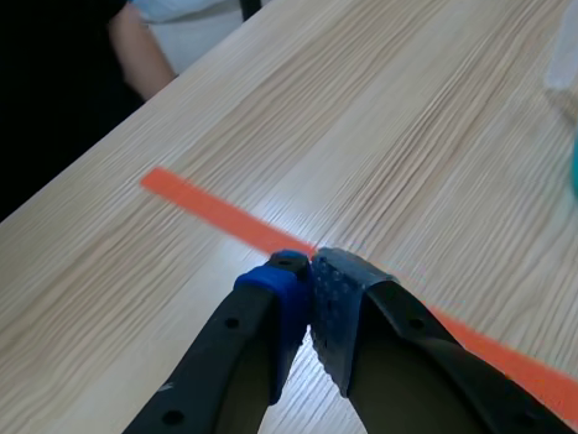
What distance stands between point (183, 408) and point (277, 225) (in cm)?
24.3

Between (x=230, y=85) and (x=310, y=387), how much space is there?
0.858ft

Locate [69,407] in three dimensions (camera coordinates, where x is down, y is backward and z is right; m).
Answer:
(0.101, -0.245, -0.116)

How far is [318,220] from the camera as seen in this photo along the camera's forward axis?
0.306 m

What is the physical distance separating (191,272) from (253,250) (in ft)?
0.131

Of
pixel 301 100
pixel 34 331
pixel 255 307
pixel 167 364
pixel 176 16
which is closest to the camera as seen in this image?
pixel 255 307

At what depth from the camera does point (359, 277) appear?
0.098 metres

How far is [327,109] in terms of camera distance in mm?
372

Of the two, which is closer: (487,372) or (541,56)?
(487,372)

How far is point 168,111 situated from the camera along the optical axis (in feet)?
1.293

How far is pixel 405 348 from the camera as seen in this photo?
0.267 ft

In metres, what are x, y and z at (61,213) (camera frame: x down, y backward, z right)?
(-0.003, -0.336, -0.160)

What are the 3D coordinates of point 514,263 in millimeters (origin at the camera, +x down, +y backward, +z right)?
(26, -271, 124)

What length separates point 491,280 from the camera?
26.6 cm

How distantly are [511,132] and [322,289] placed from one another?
0.274 meters

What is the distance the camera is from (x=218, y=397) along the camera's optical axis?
0.222ft

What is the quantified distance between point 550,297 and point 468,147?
0.385 feet

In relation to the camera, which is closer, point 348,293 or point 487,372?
point 487,372

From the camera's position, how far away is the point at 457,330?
25.0 centimetres

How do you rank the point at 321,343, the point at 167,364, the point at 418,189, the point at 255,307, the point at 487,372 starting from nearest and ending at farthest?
the point at 487,372
the point at 255,307
the point at 321,343
the point at 167,364
the point at 418,189

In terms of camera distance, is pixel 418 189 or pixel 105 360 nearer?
pixel 105 360

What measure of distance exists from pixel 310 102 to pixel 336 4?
0.462 feet

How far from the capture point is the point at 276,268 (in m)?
0.109
